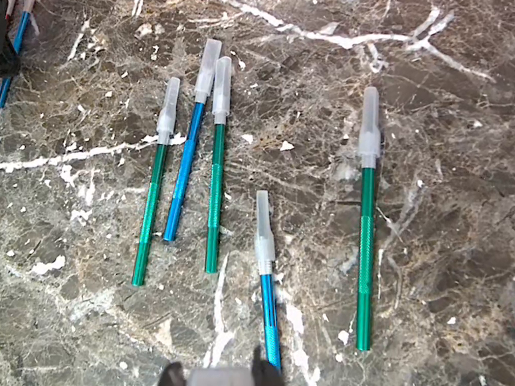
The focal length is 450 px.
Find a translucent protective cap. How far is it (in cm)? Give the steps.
Pixel: (371, 134)
Endpoints: (369, 87), (369, 167)
Span in pixels = 167 - 87 = 80 px
True span ≈ 4.7 cm
Distance = focal length × true span / span in pixels = 450 × 4.7 / 80 = 26.4 cm
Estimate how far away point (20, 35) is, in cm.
44.1
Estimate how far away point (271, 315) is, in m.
0.265
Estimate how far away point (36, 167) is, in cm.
38.5
